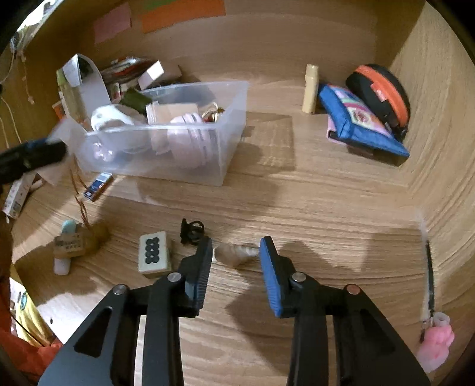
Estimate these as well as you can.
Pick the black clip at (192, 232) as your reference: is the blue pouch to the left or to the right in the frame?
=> right
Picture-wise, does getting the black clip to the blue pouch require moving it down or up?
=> up
